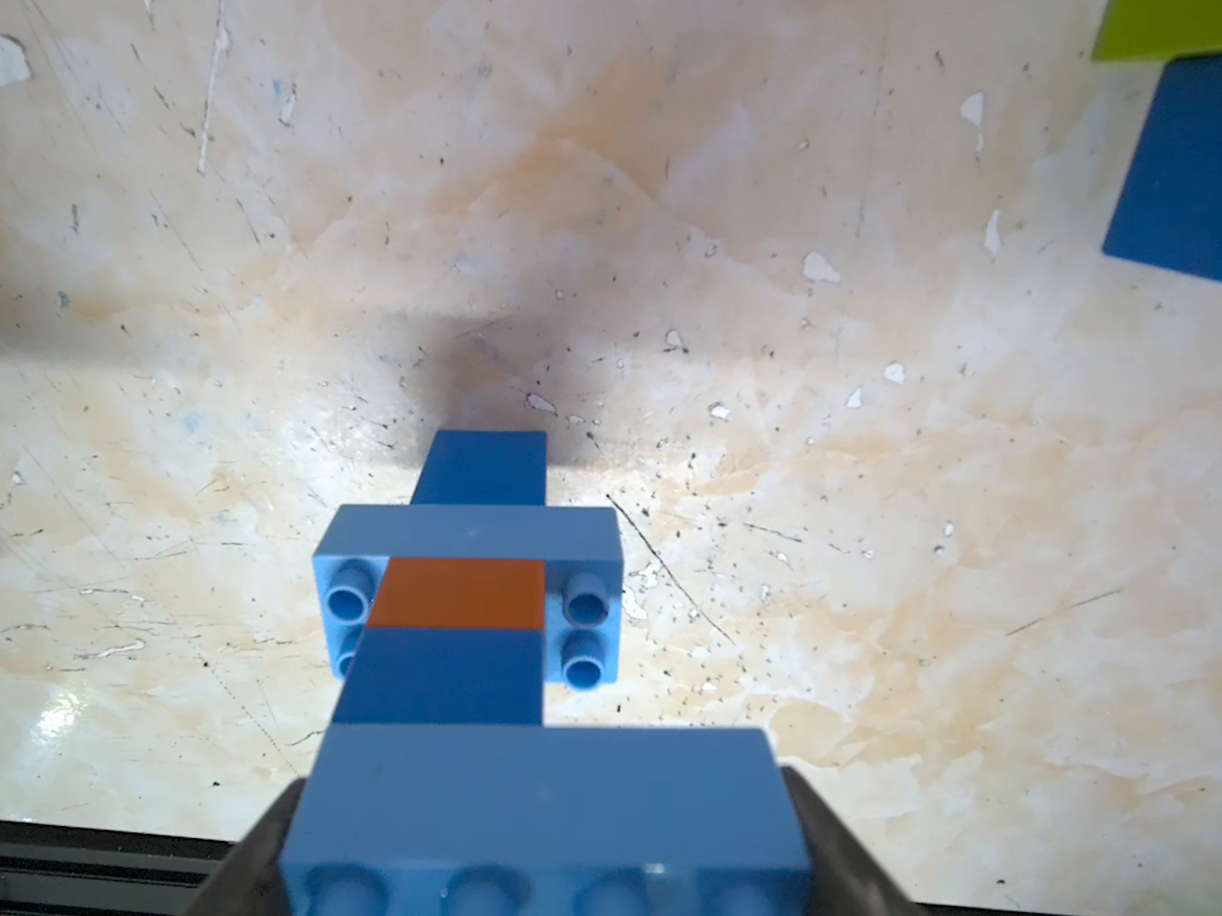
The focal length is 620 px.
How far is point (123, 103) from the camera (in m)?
0.146
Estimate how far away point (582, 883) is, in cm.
7.3
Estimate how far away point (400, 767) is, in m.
0.084
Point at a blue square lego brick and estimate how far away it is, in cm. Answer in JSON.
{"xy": [553, 855], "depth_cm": 7.4}
